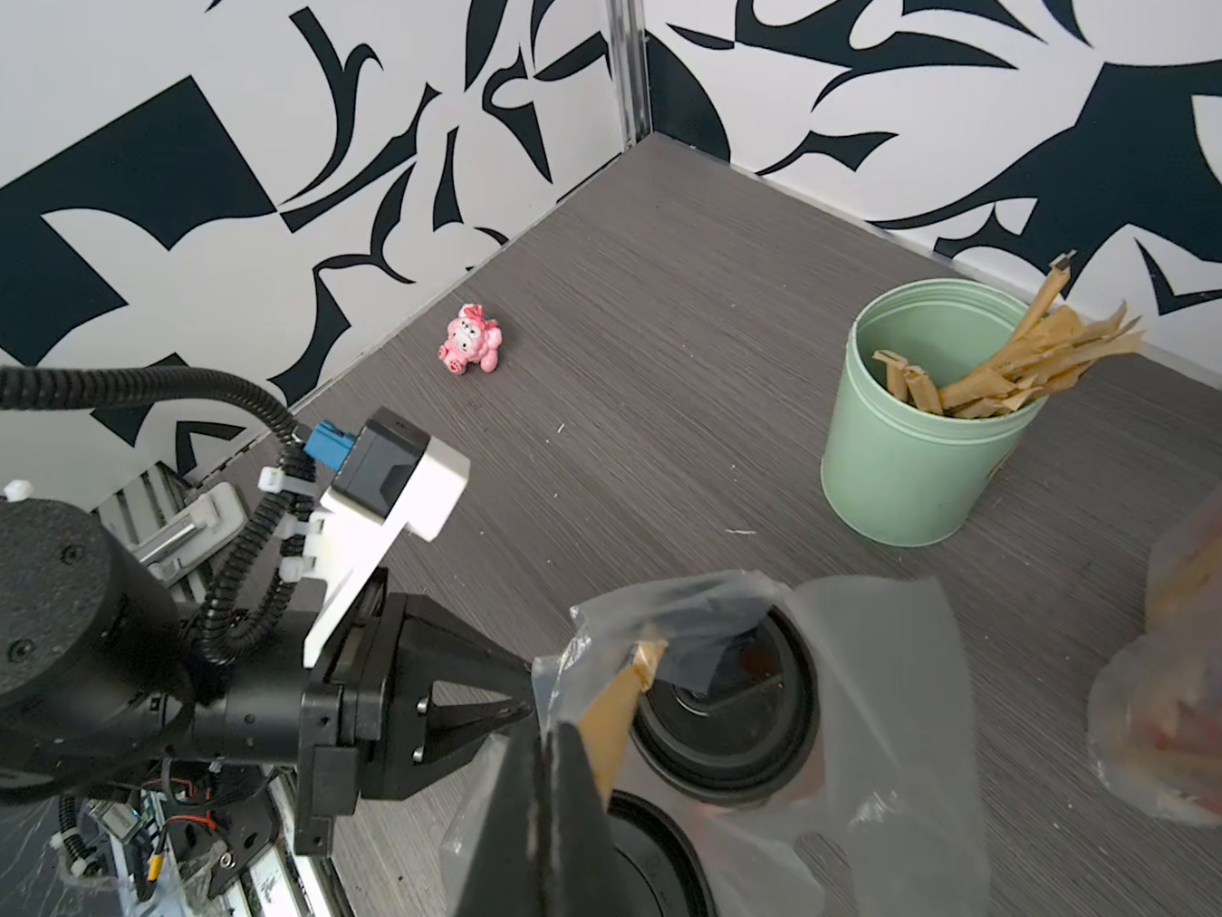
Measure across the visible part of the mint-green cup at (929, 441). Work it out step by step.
Actual size: about 17.7 cm
Opposite edges: (908, 546), (964, 279)
Size in the image = sqrt((964 - 908)^2 + (546 - 279)^2) = 273 px
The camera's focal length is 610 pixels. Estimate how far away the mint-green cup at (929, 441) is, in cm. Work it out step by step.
Distance from the camera = focal length * actual size / size in the image = 610 * 17.7 / 273 = 39.5 cm
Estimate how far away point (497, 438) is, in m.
0.596
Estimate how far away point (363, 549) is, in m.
0.237
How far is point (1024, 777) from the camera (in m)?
0.367
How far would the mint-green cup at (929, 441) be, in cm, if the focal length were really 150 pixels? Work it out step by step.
Distance from the camera = focal length * actual size / size in the image = 150 * 17.7 / 273 = 9.7 cm
